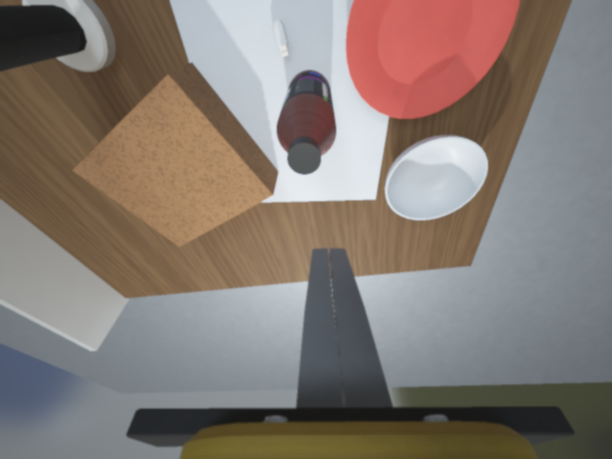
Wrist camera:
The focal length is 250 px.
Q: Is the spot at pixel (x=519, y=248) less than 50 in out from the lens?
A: no
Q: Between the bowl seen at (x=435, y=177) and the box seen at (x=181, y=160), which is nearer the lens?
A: box
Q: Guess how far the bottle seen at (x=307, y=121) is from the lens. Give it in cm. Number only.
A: 22.8
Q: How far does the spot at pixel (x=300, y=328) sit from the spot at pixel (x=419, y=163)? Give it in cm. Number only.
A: 250.1
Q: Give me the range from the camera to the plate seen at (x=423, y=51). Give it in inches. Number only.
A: 12.6
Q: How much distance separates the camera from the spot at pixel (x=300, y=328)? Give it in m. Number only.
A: 2.626
